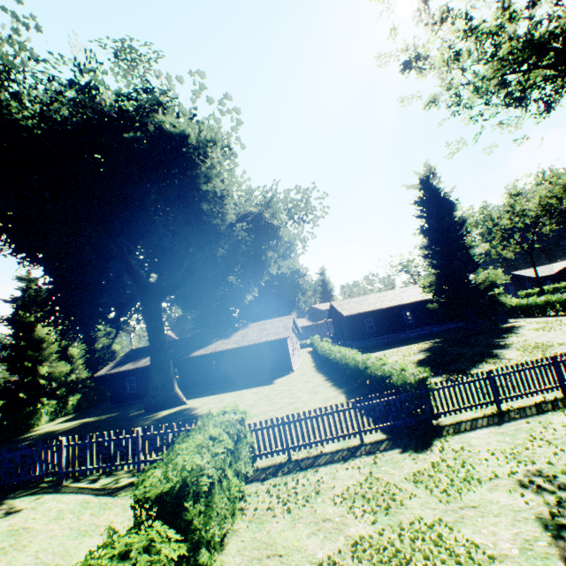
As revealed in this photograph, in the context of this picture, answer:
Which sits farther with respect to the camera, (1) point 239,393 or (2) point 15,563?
(1) point 239,393

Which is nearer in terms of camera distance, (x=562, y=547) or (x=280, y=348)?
(x=562, y=547)

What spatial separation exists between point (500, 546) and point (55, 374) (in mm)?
38281

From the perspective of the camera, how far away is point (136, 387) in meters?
30.4

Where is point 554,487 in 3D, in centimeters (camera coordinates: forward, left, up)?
(581, -556, -420)

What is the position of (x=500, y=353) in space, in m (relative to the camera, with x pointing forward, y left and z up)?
(17.97, -13.84, -4.46)

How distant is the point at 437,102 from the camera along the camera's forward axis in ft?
65.1

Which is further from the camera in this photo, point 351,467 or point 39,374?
point 39,374

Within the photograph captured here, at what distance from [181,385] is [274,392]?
13.8 metres

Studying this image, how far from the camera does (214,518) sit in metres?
5.48

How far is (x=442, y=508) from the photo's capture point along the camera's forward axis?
5859 millimetres

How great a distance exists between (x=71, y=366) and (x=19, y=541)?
117 feet

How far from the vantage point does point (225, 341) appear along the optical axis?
30328mm

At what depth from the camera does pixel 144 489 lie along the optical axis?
16.2 ft

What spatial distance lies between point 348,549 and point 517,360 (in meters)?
15.9

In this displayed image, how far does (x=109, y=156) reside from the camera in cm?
1764

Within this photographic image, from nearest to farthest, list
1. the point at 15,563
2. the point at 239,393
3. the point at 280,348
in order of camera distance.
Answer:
the point at 15,563 < the point at 239,393 < the point at 280,348

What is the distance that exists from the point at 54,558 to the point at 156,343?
64.4 feet

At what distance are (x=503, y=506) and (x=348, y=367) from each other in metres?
12.2

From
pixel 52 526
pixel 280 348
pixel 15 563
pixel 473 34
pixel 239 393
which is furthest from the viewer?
pixel 280 348

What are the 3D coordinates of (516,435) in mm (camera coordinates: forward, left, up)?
(8078, -6677, -4355)

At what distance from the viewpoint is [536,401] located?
397 inches

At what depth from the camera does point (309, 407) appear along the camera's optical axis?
15.1 metres
